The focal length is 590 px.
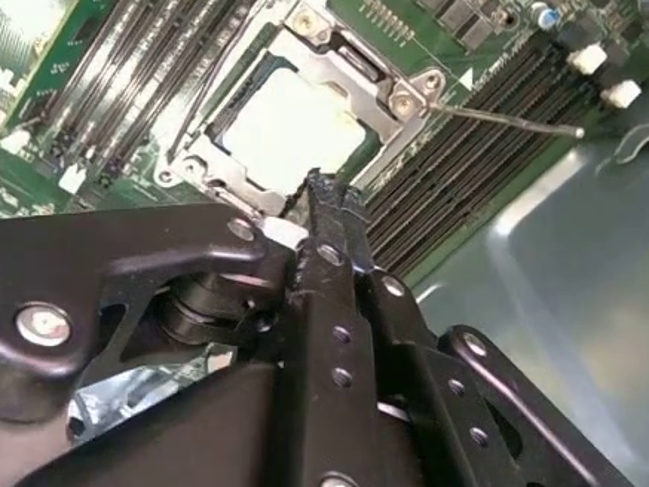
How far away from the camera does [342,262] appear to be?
12.8 centimetres

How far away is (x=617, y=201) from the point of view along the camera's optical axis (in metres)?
0.214

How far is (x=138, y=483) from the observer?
5.9 centimetres

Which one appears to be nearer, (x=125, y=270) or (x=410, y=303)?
(x=125, y=270)

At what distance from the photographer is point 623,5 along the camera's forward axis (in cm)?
21.1

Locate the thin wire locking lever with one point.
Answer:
[508,118]

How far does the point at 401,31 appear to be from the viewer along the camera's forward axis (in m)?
0.210

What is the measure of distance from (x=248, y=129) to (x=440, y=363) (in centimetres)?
14.1

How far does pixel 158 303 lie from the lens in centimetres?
10.6

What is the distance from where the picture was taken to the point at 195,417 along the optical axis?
0.071 m

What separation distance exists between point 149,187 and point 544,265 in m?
0.156

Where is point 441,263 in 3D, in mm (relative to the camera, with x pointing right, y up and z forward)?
(51, -9, 264)

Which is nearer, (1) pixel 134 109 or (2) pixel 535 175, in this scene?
(1) pixel 134 109

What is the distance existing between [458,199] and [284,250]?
0.139 m

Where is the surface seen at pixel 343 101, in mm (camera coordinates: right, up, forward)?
(7, 51, 216)

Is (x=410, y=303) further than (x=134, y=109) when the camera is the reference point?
No

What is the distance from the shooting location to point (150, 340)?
0.333 feet

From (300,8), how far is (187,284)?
13.1 cm
